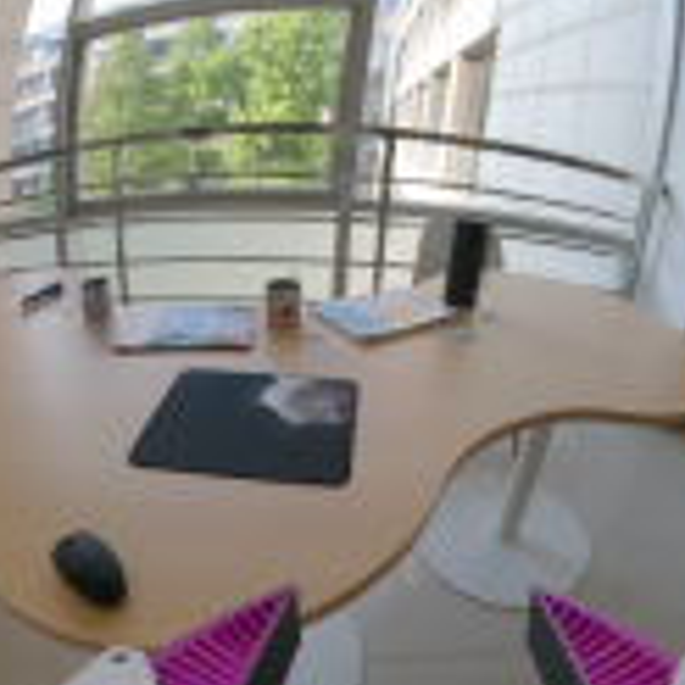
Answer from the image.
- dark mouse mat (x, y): (247, 426)
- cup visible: Yes.
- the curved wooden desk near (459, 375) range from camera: 0.83 m.
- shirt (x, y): No shirt in this image.
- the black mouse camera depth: 0.39 m.
